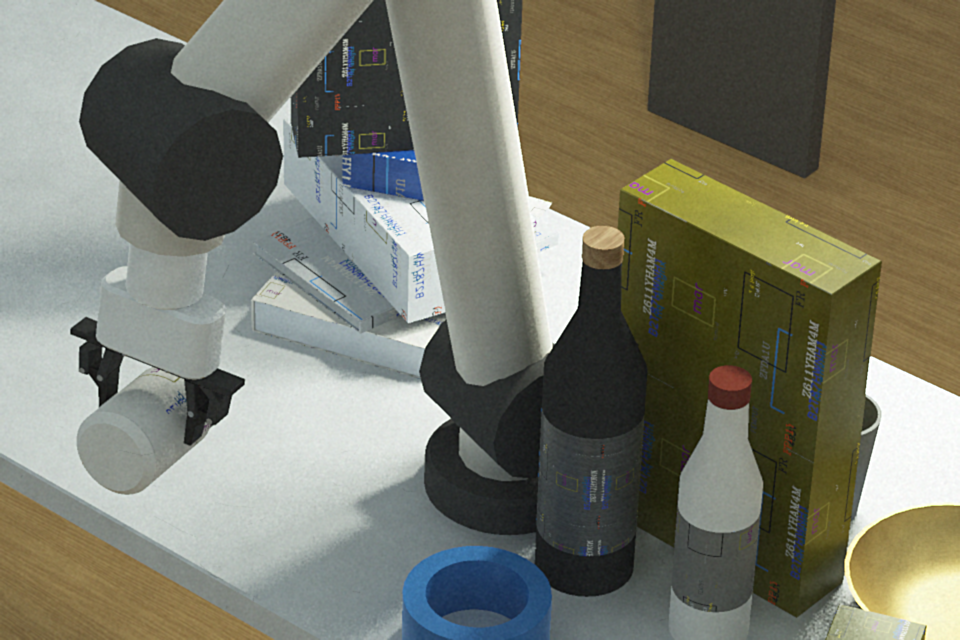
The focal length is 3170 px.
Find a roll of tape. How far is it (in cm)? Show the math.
Pixel: (476, 590)
Edge pixels: (403, 593), (551, 593)
Span in the image = 551 − 403 = 148 px
Actual span ≈ 10.8 cm
Depth = focal length × actual span ÷ span in the image = 3170 × 10.8 ÷ 148 = 231.3 cm
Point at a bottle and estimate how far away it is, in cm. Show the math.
Pixel: (591, 434)
Edge pixels: (542, 408), (644, 413)
Span in the image = √((644 − 542)² + (413 − 408)²) = 102 px
Actual span ≈ 7.5 cm
Depth = focal length × actual span ÷ span in the image = 3170 × 7.5 ÷ 102 = 233.1 cm
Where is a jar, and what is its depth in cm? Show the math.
Pixel: (136, 433)
Edge pixels: (90, 474), (185, 395)
Span in the image = √((185 − 90)² + (474 − 395)²) = 124 px
Actual span ≈ 8.7 cm
Depth = focal length × actual span ÷ span in the image = 3170 × 8.7 ÷ 124 = 222.4 cm
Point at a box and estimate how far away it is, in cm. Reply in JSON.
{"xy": [768, 324], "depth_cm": 226.3}
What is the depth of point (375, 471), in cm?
251.0
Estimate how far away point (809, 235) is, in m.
2.27
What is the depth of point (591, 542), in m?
2.36
